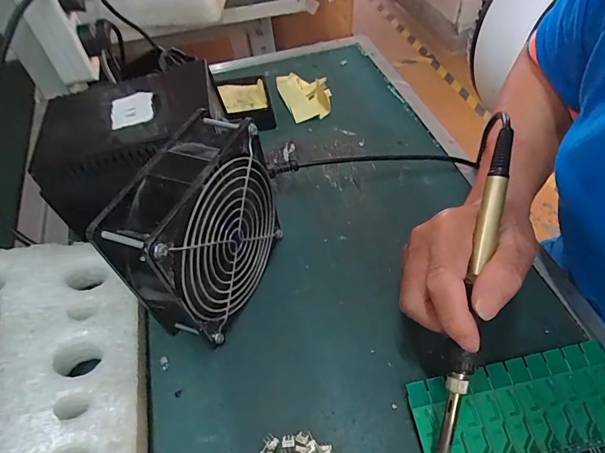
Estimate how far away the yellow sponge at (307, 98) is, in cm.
46.9
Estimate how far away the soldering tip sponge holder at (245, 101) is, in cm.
45.9
